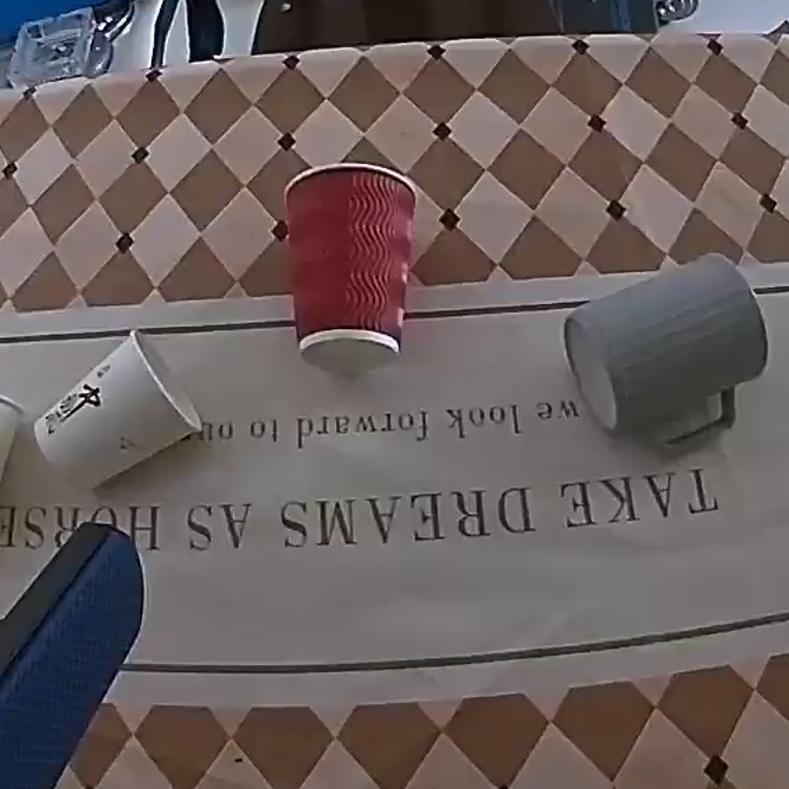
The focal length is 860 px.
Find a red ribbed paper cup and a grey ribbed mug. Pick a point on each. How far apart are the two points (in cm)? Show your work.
Red ribbed paper cup: at (349, 216), depth ≈ 52.1 cm
Grey ribbed mug: at (664, 353), depth ≈ 48.3 cm
Offset across the image ≈ 20.4 cm
Depth offset = 52.1 - 48.3 = 3.8 cm
Straight-line distance = √(offset across the image² + depth offset²) = √(20.4² + 3.8²) = 20.8 cm
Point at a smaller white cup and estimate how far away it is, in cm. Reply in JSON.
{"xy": [117, 417], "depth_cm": 46.5}
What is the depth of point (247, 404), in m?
0.536
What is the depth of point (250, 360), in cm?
55.2
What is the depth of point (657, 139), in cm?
66.6
